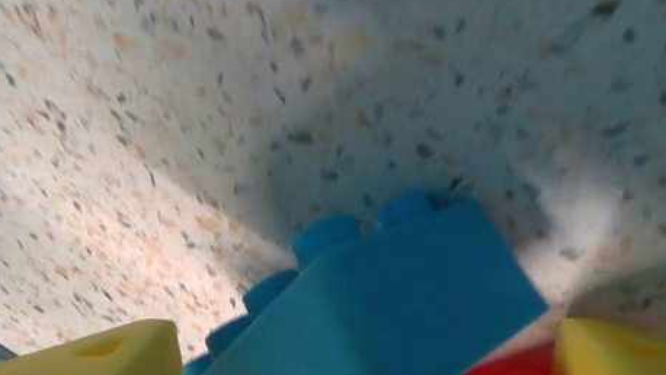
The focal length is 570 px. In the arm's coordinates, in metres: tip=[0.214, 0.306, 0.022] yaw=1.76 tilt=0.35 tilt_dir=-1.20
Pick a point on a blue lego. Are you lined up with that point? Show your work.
Blue lego: pixel (370, 320)
Where the gripper would land: (365, 346)
Error right in the image ≈ 0.006 m
Error up in the image ≈ 0.022 m
Image right, in the arm's axes = (cos(yaw), sin(yaw)) = (cos(1.76), sin(1.76)) = (-0.188, 0.982)
Image up, in the arm's axes = (-sin(yaw), cos(yaw)) = (-0.982, -0.188)
Move = error right × image right + error up × image up = 0.006 × (-0.188, 0.982) + 0.022 × (-0.982, -0.188) = (-0.023, 0.002) m
New position = tip + move = (0.214, 0.306) + (-0.023, 0.002) = (0.191, 0.308) m
Distance to move = √((-0.023)² + 0.002²) = 0.023 m
Lined up (within 0.02 m)? 0.023 ≥ 0.02, so no
